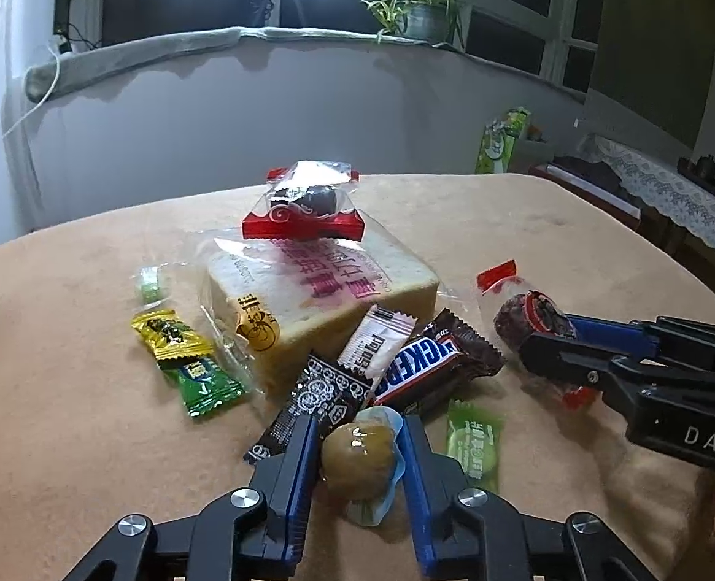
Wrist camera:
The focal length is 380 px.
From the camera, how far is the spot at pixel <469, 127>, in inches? About 35.8 in.
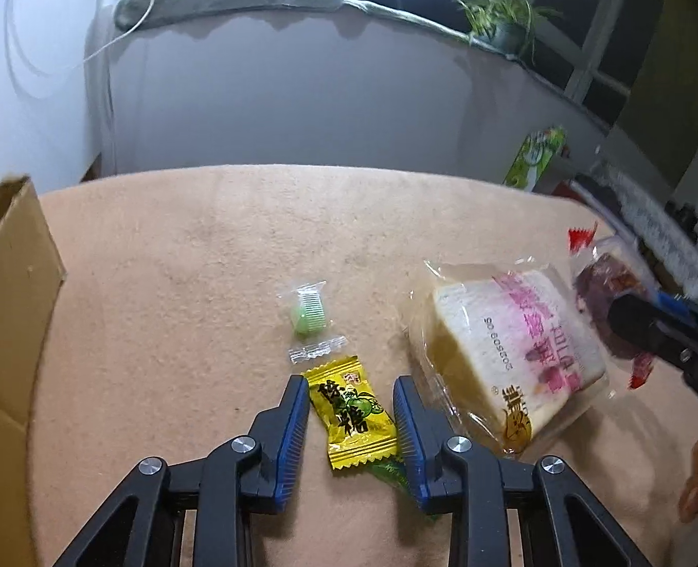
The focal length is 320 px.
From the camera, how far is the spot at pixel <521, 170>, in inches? About 33.0 in.
